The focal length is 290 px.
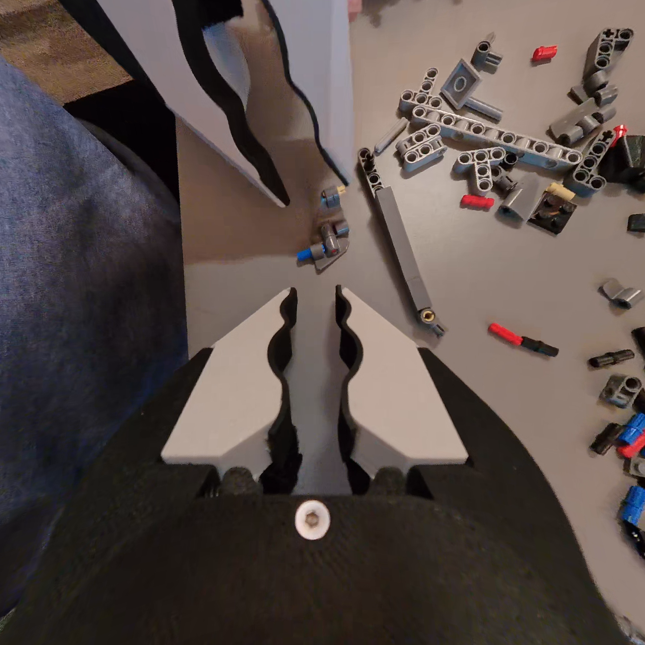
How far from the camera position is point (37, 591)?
4.4 centimetres

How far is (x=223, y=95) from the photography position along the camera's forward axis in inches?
4.54

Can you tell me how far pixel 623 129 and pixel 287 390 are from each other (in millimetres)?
208

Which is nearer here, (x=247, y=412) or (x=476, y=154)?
(x=247, y=412)

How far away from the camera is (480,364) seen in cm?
15.1

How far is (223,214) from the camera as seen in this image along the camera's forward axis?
0.177 m

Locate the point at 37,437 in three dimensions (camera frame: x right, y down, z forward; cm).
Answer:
(-14.4, 5.8, 14.5)

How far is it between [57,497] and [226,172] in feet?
0.688

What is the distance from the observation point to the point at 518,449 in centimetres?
6.7

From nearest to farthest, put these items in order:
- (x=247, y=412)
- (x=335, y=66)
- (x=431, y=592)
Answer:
(x=431, y=592) < (x=247, y=412) < (x=335, y=66)

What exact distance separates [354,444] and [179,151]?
0.205 m

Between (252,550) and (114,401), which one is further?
(114,401)

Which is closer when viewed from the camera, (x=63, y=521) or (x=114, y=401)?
(x=63, y=521)

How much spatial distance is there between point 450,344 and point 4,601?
0.946ft

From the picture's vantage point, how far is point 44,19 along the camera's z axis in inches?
46.52

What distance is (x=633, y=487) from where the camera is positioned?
0.448 ft

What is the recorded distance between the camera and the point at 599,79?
0.149m

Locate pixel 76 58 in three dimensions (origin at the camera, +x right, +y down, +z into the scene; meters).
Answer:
(-0.997, -1.069, 1.143)

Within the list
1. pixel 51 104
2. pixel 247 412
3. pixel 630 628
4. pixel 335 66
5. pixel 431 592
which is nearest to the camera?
pixel 431 592

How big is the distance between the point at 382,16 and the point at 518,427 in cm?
24.7

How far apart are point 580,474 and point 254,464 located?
0.159m

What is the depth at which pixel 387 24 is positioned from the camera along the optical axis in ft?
0.573

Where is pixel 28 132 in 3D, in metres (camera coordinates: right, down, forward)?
(-0.162, -0.105, 0.156)
